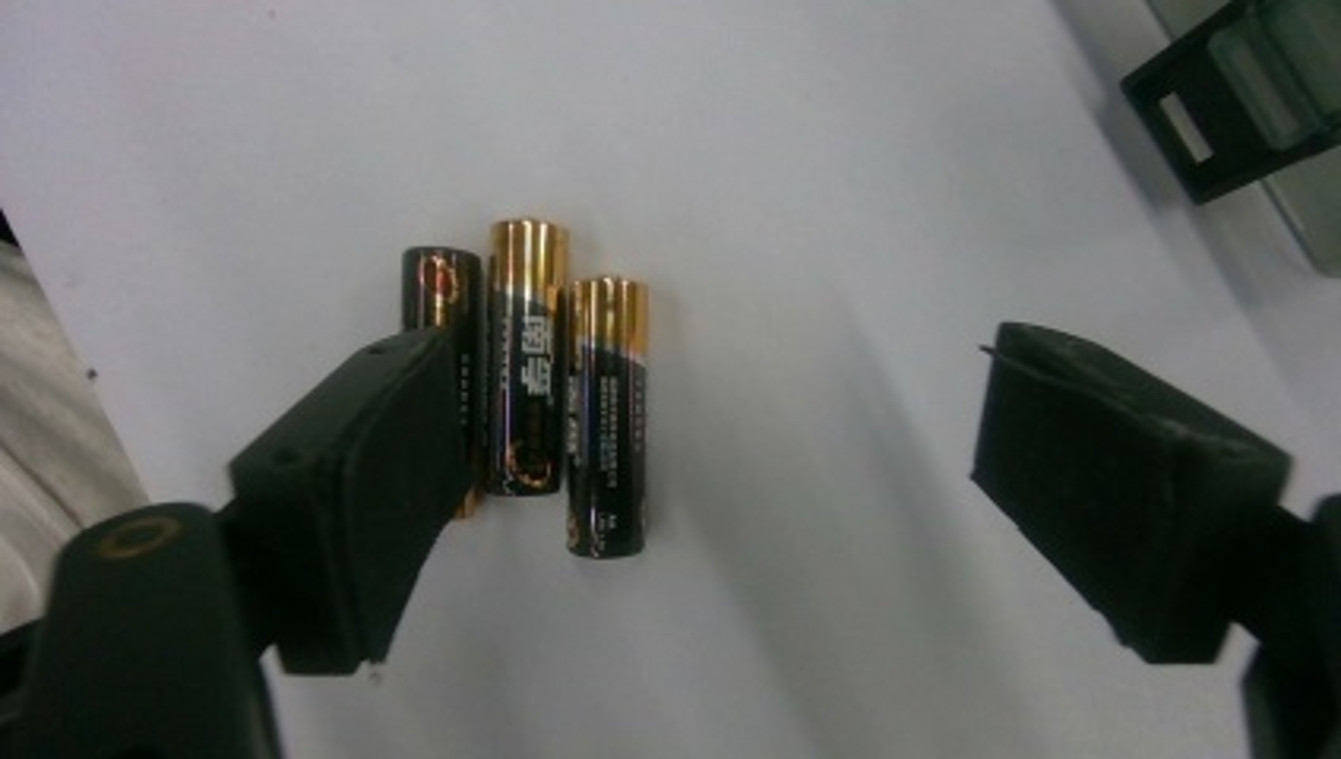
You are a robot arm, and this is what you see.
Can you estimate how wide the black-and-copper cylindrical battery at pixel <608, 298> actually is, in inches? 0.5 in.
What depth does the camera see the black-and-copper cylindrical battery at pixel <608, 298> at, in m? 0.121 m.
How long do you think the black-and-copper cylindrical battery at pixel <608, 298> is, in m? 0.048 m.
